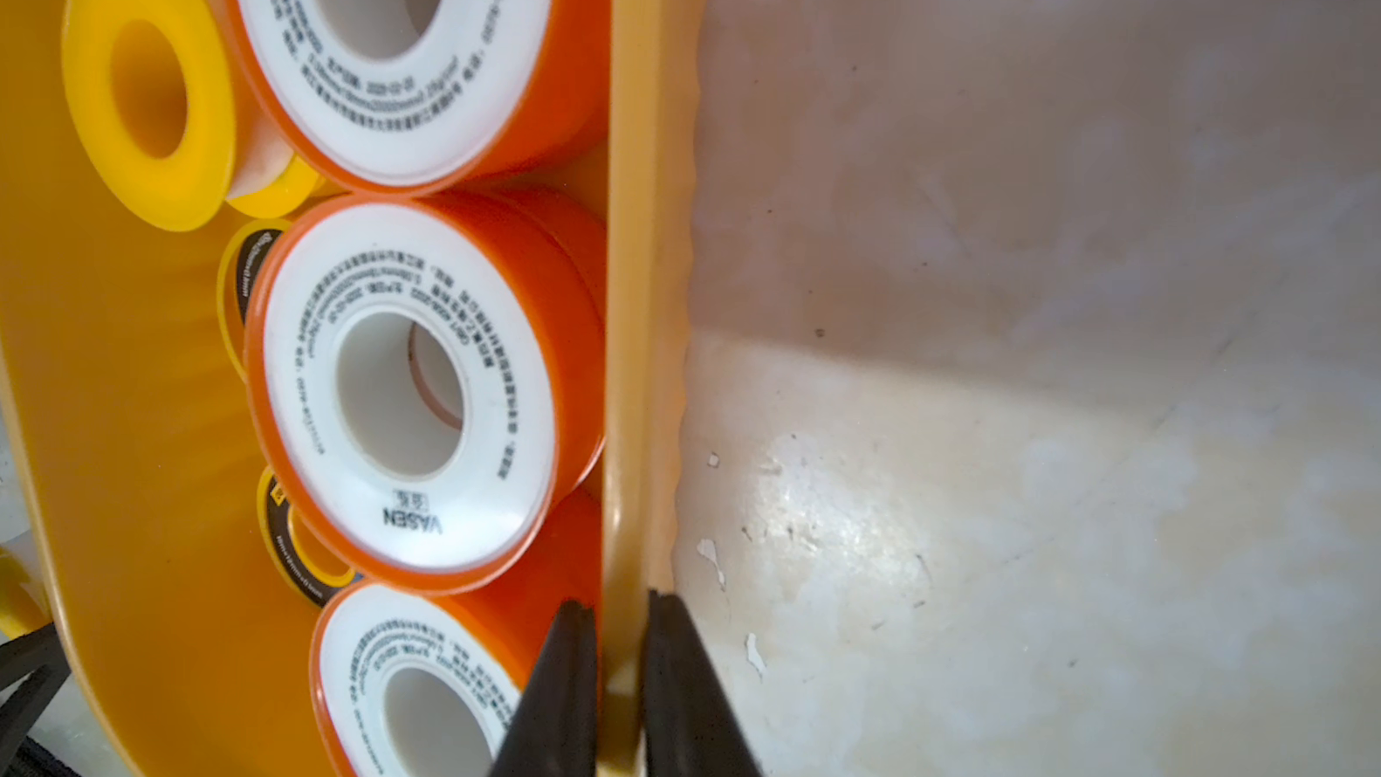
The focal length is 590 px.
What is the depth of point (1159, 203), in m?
0.102
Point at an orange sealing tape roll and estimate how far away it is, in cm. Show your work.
Pixel: (424, 324)
Endpoints: (417, 200), (434, 594)
Span in the image = sqrt((434 - 417)^2 + (594 - 200)^2) = 394 px
Actual span: about 7.1 cm
Depth = focal length * actual span / span in the image = 590 * 7.1 / 394 = 10.6 cm
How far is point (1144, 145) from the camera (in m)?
0.101
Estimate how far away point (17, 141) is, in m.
0.140
